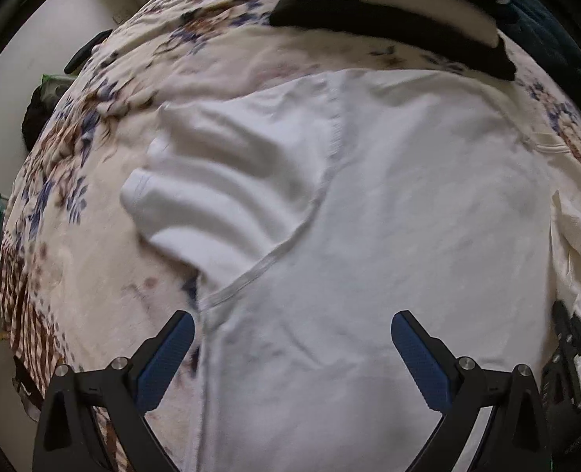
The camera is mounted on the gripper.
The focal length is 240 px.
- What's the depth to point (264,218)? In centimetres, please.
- approx. 18.1 centimetres
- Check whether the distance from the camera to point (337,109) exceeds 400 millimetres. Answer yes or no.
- no
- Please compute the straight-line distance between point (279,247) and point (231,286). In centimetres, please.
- approx. 4.6 centimetres
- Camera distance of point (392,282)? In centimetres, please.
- approx. 15.4 centimetres
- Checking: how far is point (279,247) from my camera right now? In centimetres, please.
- approx. 17.3 centimetres
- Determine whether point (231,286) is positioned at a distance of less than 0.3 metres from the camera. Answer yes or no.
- yes
